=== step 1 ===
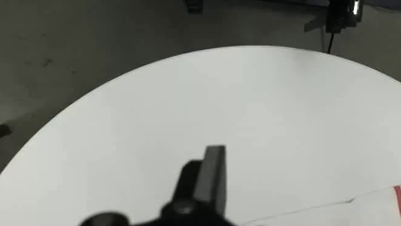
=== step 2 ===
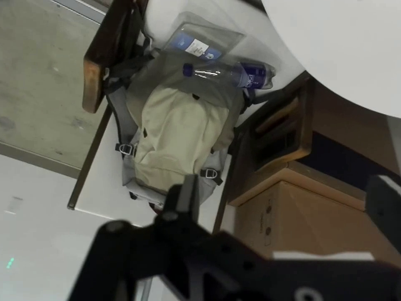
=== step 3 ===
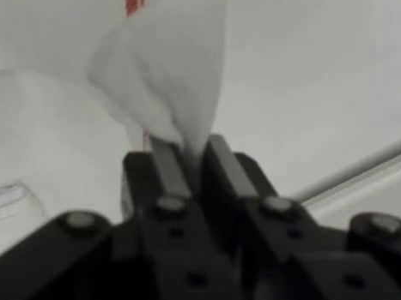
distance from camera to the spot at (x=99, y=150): 477 mm
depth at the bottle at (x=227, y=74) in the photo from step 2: 763 mm
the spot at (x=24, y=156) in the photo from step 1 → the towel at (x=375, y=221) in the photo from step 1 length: 526 mm
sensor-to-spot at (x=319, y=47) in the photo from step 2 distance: 554 mm
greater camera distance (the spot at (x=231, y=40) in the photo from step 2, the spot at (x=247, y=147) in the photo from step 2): the spot at (x=247, y=147) in the photo from step 2
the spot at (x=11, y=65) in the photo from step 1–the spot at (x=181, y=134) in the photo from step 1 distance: 979 mm
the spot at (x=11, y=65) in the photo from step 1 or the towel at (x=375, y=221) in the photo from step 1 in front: the towel at (x=375, y=221) in the photo from step 1
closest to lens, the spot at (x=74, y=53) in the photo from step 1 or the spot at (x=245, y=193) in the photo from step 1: the spot at (x=245, y=193) in the photo from step 1
